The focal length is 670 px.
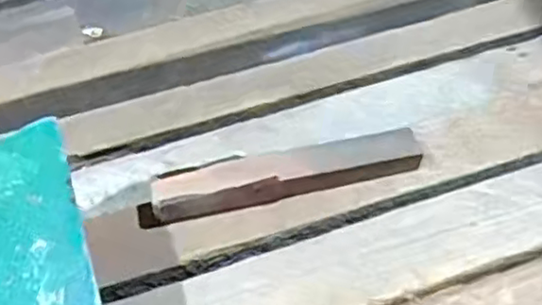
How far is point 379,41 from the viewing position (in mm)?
746

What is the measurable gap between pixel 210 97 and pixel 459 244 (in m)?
0.288

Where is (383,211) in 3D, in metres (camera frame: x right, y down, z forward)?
(0.095, 0.049, 0.570)

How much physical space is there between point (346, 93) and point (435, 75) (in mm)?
97

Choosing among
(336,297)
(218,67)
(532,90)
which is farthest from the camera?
(218,67)

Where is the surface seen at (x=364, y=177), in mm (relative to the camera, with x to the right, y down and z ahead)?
(80, 21, 584)

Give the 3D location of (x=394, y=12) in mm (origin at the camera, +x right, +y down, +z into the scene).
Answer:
(151, -172, 824)

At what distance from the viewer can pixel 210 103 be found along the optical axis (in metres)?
0.683

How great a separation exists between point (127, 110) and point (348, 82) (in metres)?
0.229

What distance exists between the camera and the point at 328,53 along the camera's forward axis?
0.749 meters

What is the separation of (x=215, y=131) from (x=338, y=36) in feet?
0.746

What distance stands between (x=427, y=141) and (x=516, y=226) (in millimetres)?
111

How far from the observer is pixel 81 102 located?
727 mm

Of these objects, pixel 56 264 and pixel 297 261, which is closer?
pixel 56 264

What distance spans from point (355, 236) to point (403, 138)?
0.111m

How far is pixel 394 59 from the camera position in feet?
2.365

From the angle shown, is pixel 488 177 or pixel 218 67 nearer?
pixel 488 177

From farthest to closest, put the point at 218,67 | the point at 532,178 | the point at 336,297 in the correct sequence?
the point at 218,67
the point at 532,178
the point at 336,297

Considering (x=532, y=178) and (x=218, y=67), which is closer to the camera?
(x=532, y=178)

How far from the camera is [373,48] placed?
73.9 centimetres

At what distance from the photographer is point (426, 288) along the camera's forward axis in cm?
52.2

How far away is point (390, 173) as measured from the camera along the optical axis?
0.583m

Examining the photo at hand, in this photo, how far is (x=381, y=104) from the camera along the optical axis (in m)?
0.659
